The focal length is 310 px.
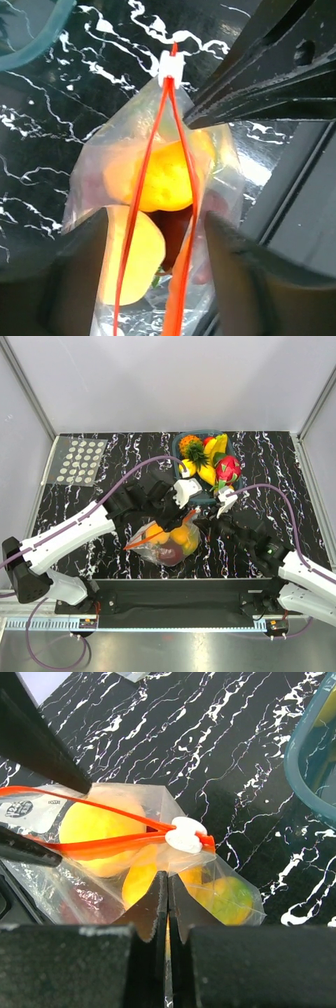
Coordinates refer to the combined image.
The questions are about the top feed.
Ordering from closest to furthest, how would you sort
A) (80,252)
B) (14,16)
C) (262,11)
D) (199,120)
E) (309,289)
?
(309,289) → (80,252) → (262,11) → (199,120) → (14,16)

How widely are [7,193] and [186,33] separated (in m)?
0.282

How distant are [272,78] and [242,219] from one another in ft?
0.898

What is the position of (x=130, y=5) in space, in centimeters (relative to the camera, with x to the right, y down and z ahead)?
(-4.3, -18.5, 34.9)

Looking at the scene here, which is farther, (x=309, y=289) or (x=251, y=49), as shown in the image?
(x=251, y=49)

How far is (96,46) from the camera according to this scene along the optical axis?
351 mm

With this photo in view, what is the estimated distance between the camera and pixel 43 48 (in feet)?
0.903

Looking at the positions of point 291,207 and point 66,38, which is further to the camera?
point 291,207

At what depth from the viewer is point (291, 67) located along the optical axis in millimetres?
111

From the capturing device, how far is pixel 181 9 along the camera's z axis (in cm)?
35.1

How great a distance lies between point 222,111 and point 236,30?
0.805 ft

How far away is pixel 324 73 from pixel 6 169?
344 mm

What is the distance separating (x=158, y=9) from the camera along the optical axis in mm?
350

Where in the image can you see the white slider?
[171,66]

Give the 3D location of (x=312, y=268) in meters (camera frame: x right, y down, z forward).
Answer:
(0.177, 0.124, 0.375)

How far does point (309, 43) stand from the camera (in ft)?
0.340

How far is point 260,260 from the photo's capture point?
0.263ft

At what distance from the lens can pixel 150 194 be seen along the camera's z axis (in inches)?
9.22
